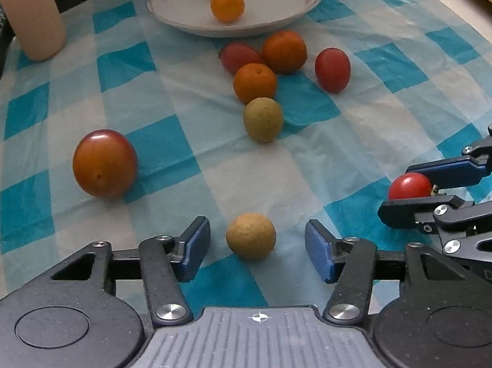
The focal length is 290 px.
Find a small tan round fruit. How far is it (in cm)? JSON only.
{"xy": [251, 235], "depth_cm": 14.5}
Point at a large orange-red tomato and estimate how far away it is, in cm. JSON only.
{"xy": [104, 164], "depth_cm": 15.3}
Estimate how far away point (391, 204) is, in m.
0.154
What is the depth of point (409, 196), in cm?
15.6
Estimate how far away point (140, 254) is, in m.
0.094
